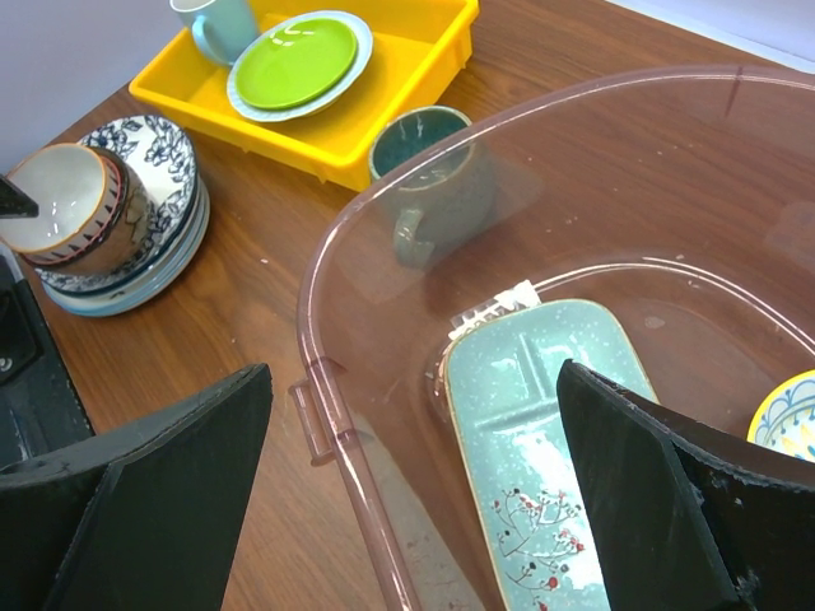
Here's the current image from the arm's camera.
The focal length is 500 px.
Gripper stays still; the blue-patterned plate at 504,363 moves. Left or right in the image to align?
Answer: Left.
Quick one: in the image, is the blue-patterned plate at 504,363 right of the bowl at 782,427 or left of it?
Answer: Left.
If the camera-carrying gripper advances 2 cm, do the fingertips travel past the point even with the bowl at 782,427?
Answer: No.
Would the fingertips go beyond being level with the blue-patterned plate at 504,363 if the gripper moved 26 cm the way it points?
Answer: Yes.
